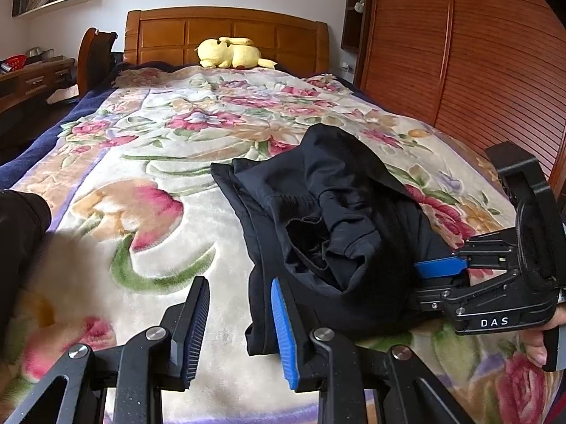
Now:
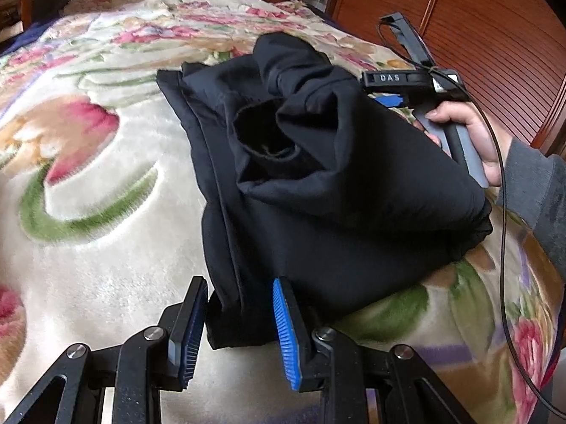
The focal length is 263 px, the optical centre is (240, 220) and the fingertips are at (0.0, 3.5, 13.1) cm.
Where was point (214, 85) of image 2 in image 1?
[261, 188]
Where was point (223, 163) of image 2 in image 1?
[268, 244]
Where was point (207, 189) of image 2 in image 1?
[254, 258]
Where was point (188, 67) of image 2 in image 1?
[238, 164]
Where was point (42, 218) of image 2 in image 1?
[131, 275]
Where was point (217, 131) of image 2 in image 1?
[263, 221]
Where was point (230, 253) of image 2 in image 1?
[264, 295]
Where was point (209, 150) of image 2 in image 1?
[256, 234]
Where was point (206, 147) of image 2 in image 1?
[254, 232]
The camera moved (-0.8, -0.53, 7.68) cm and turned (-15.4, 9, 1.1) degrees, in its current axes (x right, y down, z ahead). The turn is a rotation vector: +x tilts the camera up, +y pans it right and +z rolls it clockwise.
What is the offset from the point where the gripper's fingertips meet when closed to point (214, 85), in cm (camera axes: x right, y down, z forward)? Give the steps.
Match in image 1: (261, 188)
Lens distortion: too large to triangulate
Estimated depth ~ 19.8 cm
Right of the camera ~ -2.2 cm
Down from the camera ~ -11.2 cm
From the fingertips = (right, down, depth) - fingertips = (-2.2, -11.2, 19.8) - (0.0, 3.5, 13.1) = (-2.2, -14.7, 6.7) cm
If I closed now, would that point be between the fingertips? no
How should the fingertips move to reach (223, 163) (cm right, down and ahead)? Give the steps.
Match in image 1: (268, 244)
Lens distortion: too large to triangulate
Estimated depth ~ 15.3 cm
Right of the camera = (x - centre x) * depth / focal length = (223 - 240) * 15.3 / 263 = -1.0 cm
Down from the camera = (y - centre y) * depth / focal length = (163 - 220) * 15.3 / 263 = -3.3 cm
From the fingertips = (right, down, depth) - fingertips = (-1.0, -3.3, 15.3) - (0.0, 3.5, 13.1) = (-1.0, -6.8, 2.2) cm
If I closed now, would that point be between the fingertips? no
